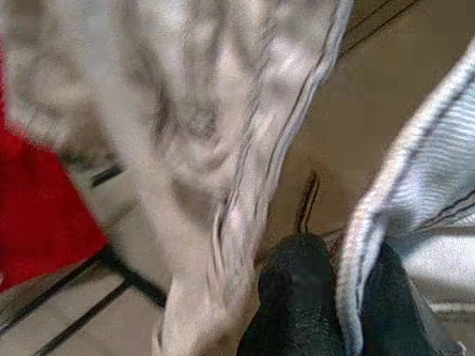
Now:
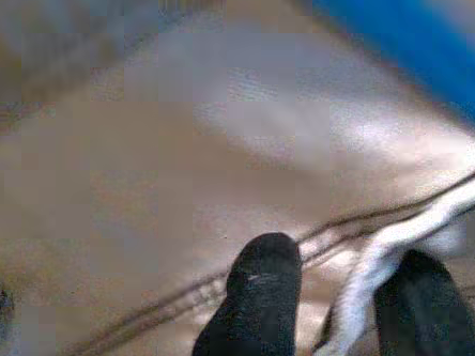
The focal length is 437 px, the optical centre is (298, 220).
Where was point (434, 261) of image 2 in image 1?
on the gripper
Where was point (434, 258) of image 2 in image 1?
on the gripper
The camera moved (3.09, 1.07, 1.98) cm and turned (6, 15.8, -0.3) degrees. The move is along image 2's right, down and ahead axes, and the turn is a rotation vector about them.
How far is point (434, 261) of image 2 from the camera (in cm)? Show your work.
In image 1: it moves with the camera, so can't triangulate
Estimated depth ≈ 7.7 cm
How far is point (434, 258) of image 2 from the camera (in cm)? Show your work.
In image 1: it moves with the camera, so can't triangulate
Estimated depth ≈ 7.8 cm
